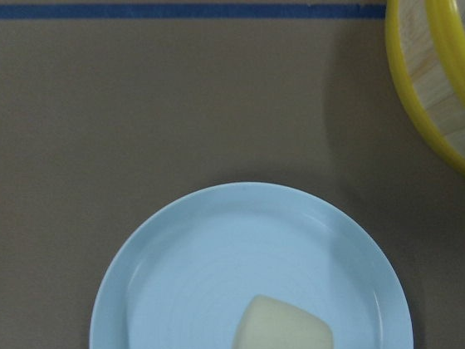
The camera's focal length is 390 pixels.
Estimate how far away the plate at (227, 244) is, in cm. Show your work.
Physical size ≈ 17.1 cm
Edge pixels: (99, 290), (402, 290)
Size in the image = 402 - 99 = 303 px
Depth = focal length · physical size / size in the image = 390 · 17.1 / 303 = 22.0 cm
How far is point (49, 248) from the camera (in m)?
0.242
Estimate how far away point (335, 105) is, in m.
0.244
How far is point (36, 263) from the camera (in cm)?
24.2
